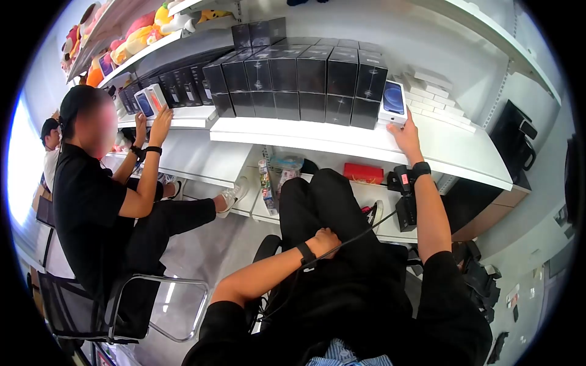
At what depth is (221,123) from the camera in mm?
583

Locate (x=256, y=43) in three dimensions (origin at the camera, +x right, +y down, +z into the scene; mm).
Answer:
(-133, -485, 514)

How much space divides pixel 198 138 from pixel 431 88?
4.068 ft

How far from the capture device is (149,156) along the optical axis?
564 millimetres

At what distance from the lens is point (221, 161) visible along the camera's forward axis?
3.010ft

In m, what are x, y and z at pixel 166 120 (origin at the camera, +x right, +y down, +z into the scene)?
(-0.524, -0.250, 0.606)

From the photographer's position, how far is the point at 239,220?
1.178 metres

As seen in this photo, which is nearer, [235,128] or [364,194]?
[235,128]

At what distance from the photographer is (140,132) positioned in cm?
64.2

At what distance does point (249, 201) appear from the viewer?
3.706ft

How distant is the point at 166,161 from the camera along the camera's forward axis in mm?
991

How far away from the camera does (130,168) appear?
0.645 meters

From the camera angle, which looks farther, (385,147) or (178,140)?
(178,140)

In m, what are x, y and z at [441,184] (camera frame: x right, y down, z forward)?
(1.066, 0.019, 1.058)

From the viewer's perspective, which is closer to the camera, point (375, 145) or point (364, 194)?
point (375, 145)

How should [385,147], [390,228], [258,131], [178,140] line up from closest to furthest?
[385,147]
[258,131]
[390,228]
[178,140]

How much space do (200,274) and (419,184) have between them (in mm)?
1241

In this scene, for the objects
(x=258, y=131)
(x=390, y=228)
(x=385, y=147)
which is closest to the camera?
(x=385, y=147)

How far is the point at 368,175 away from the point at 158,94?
1.237m

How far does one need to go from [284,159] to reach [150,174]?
2.715 feet

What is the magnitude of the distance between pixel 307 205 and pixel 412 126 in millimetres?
411

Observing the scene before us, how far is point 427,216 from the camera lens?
0.298 m

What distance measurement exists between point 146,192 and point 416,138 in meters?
0.887
